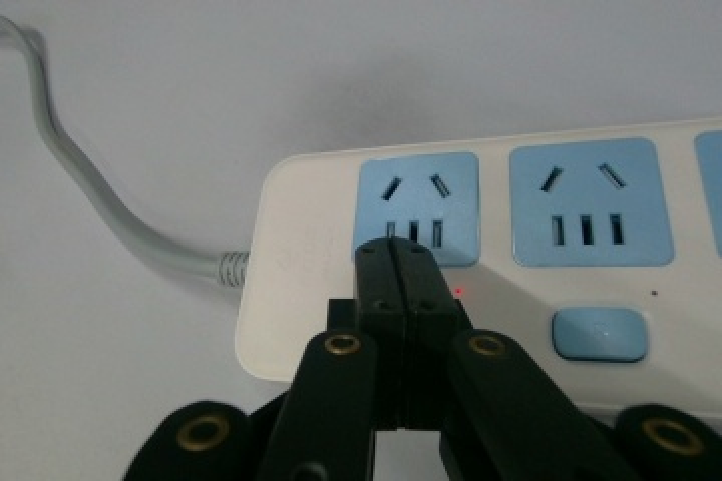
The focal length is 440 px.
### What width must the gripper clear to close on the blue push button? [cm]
about 1.2 centimeters

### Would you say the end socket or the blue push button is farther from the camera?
the end socket

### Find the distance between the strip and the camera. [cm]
about 12.5 centimeters

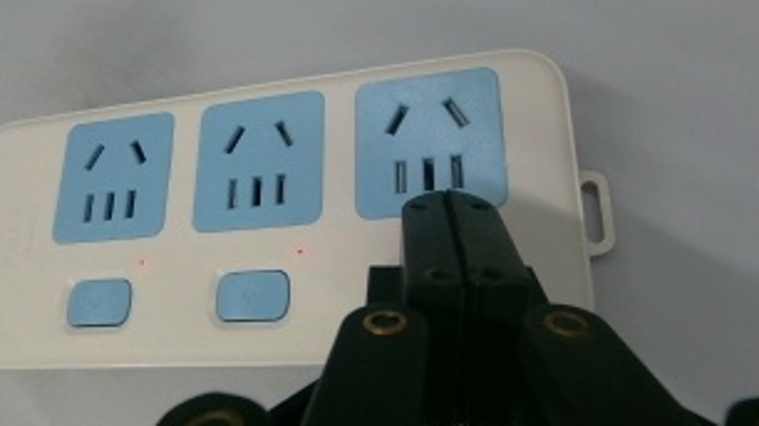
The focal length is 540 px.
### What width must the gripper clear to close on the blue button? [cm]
about 1.1 centimeters

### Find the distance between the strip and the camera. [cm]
about 12.8 centimeters

